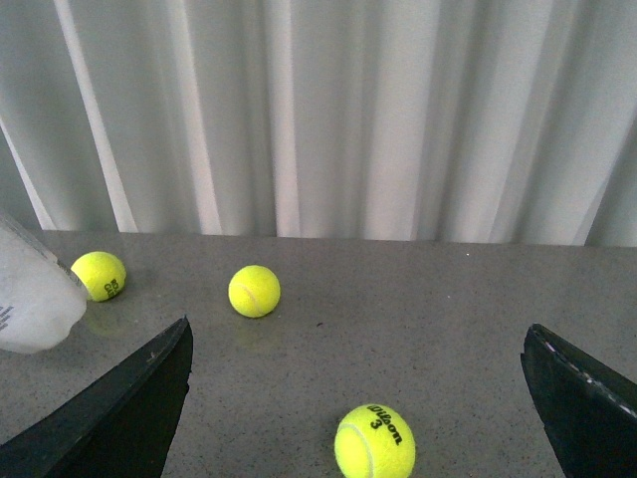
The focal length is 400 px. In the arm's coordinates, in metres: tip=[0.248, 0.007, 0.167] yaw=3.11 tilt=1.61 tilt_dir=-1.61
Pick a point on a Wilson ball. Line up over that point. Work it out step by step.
Wilson ball: pixel (374, 441)
Where the gripper would land: below the picture
Gap right in the picture ~ 0.030 m
Gap up in the picture ~ 0.128 m
Picture right, in the arm's axes = (cos(yaw), sin(yaw)) = (cos(3.11), sin(3.11)) = (-1.000, 0.032)
Picture up, in the arm's axes = (-sin(yaw), cos(yaw)) = (-0.032, -1.000)
Move = gap right * picture right + gap up * picture up = 0.030 * (-1.000, 0.032) + 0.128 * (-0.032, -1.000) = (-0.034, -0.127) m
Goal = tip + move = (0.248, 0.007) + (-0.034, -0.127) = (0.214, -0.120) m
Distance to move = sqrt((-0.034)**2 + (-0.127)**2) = 0.131 m
Lined up already (within 0.02 m)? 0.131 >= 0.02, so no
